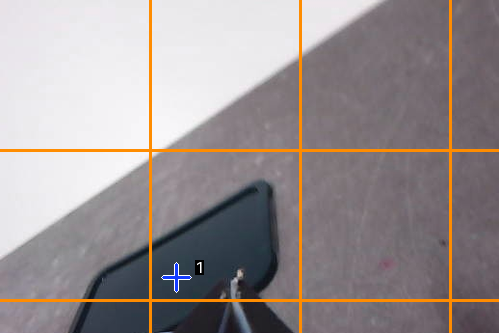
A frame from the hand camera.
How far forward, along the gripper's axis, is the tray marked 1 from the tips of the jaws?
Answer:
27.7 centimeters.
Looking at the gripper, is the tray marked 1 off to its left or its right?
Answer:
Left.
